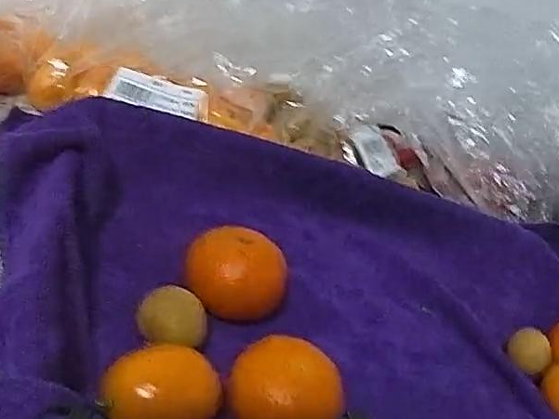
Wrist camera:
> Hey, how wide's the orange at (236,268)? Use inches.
1.6 in
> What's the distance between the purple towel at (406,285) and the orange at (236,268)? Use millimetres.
131 mm
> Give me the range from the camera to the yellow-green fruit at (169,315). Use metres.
0.202 m
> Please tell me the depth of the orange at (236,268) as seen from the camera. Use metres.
0.224 m
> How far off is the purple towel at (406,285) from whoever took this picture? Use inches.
12.2 in
